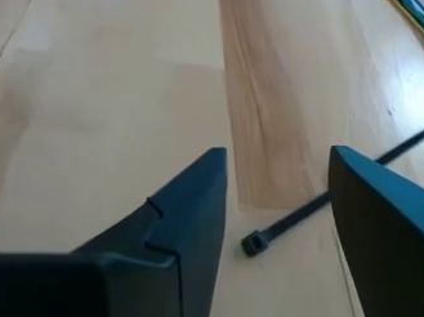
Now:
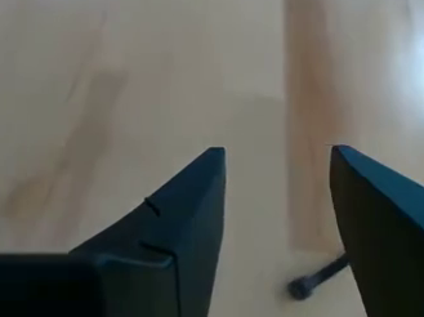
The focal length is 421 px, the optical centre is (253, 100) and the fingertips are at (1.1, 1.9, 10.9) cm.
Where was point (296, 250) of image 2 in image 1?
[248, 207]
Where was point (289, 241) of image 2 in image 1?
[239, 199]
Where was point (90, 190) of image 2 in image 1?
[13, 159]
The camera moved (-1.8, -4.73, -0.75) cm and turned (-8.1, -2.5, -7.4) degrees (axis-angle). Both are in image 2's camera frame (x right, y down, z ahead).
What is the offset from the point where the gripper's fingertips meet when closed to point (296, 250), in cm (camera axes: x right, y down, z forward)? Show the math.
In image 1: (248, 207)
Lens distortion: small
With the camera's turn undone = (248, 207) rotated by (8.1, 2.5, 7.4) degrees = (257, 145)
Disparity in y = 145 - 250 = -105 px
Pixels from centre = 145 - 100 = 45 px
Depth = (focal length * move down - pixels from centre * move ahead) / disparity = (421 * (-4.73) - 45 * (-0.75)) / (-105) = (-1991.33 - (-33.75)) / (-105) = -1957.58 / (-105) = 18.6 cm
Right of the camera = (x - centre x) * depth / focal length = (296 - 253) * 18.6 / 421 = 1.9 cm
Down from the camera = (y - centre y) * depth / focal length = (250 - 100) * 18.6 / 421 = 6.6 cm
Offset = (right, down, depth) - fingertips = (1.9, 6.6, 18.6) - (1.1, 1.9, 10.9) = (0.8, 4.7, 7.7) cm
Between the fingers? no
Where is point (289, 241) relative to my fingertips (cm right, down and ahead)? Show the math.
In image 1: (239, 199)
Lens distortion: small
With the camera's turn undone = (239, 199) rotated by (8.1, 2.5, 7.4) degrees = (249, 137)
Disparity in y = 137 - 241 = -104 px
Pixels from centre = 137 - 100 = 37 px
Depth = (focal length * move down - pixels from centre * move ahead) / disparity = (421 * (-4.73) - 37 * (-0.75)) / (-104) = (-1991.33 - (-27.75)) / (-104) = -1963.58 / (-104) = 18.9 cm
Right of the camera = (x - centre x) * depth / focal length = (289 - 253) * 18.9 / 421 = 1.6 cm
Down from the camera = (y - centre y) * depth / focal length = (241 - 100) * 18.9 / 421 = 6.3 cm
Offset = (right, down, depth) - fingertips = (1.6, 6.3, 18.9) - (1.1, 1.9, 10.9) = (0.5, 4.4, 8.0) cm
Between the fingers? no
